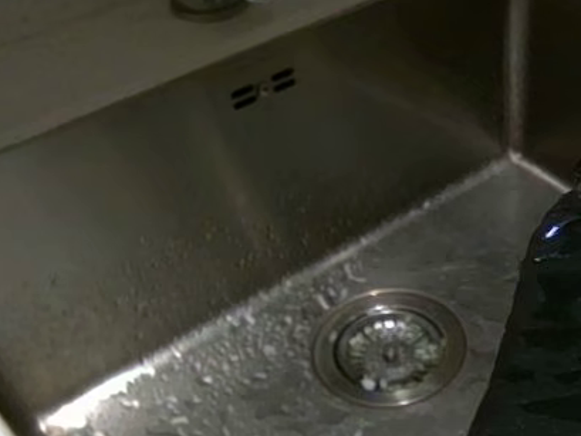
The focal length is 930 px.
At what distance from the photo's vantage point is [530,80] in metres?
0.792

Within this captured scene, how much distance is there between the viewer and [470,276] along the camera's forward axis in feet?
2.440

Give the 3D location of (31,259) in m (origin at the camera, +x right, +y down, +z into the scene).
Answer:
(-0.151, 0.027, 0.627)

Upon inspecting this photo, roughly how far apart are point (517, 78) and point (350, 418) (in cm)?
33.5

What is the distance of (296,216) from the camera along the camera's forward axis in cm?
73.6

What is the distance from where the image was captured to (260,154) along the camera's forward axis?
0.691m

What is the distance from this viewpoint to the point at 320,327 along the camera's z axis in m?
0.721

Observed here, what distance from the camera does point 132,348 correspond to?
2.299 feet

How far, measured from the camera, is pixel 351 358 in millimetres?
696

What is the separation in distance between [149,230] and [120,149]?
0.064 meters

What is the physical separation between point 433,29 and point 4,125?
31.2cm

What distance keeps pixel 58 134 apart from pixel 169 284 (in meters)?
0.143

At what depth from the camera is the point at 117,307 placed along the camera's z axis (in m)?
0.678

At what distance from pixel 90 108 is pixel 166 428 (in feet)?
0.710

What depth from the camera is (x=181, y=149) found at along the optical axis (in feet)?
2.148

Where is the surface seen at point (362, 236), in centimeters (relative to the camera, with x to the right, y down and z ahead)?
(6.1, 1.6, 78.2)

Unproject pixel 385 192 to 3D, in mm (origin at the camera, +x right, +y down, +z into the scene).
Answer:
(80, -21, 778)

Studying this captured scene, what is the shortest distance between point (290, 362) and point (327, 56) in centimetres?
22.4
